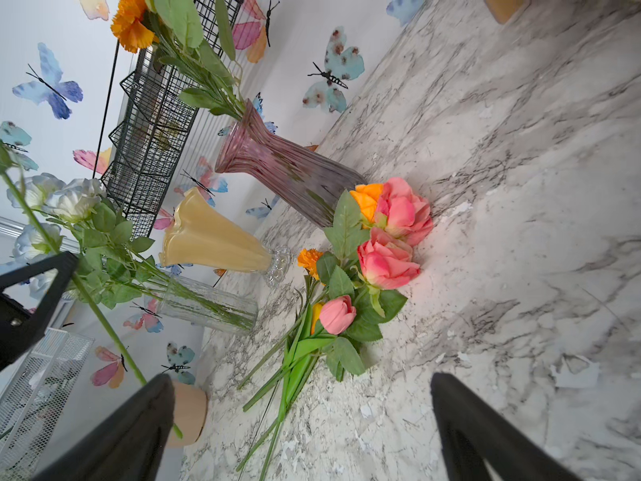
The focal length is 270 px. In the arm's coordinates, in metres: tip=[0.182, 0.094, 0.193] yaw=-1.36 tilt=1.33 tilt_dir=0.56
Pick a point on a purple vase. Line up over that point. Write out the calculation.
Purple vase: at (305, 177)
Spot straight below the gripper: (531, 432)
Offset right in the picture ≈ -0.102 m
Offset up in the picture ≈ 0.275 m
Picture right, in the arm's axes = (cos(yaw), sin(yaw)) = (cos(-1.36), sin(-1.36)) = (0.209, -0.978)
Picture up, in the arm's axes = (-sin(yaw), cos(yaw)) = (0.978, 0.209)
Move = offset right × picture right + offset up × picture up = -0.102 × (0.209, -0.978) + 0.275 × (0.978, 0.209) = (0.248, 0.157) m
Target = tip + move = (0.182, 0.094) + (0.248, 0.157) = (0.430, 0.251) m
Length of the move = √(0.248² + 0.157²) = 0.294 m
Lined up already (within 0.02 m)? 0.294 ≥ 0.02, so no
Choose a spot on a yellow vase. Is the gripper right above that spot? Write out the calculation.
Yellow vase: at (204, 239)
Spot straight below the gripper: (531, 432)
Offset right in the picture ≈ -0.297 m
Offset up in the picture ≈ 0.267 m
Picture right, in the arm's axes = (cos(yaw), sin(yaw)) = (cos(-1.36), sin(-1.36)) = (0.209, -0.978)
Picture up, in the arm's axes = (-sin(yaw), cos(yaw)) = (0.978, 0.209)
Move = offset right × picture right + offset up × picture up = -0.297 × (0.209, -0.978) + 0.267 × (0.978, 0.209) = (0.199, 0.346) m
Target = tip + move = (0.182, 0.094) + (0.199, 0.346) = (0.381, 0.440) m
Length of the move = √(0.199² + 0.346²) = 0.399 m
Lined up (within 0.02 m)? 0.399 ≥ 0.02, so no
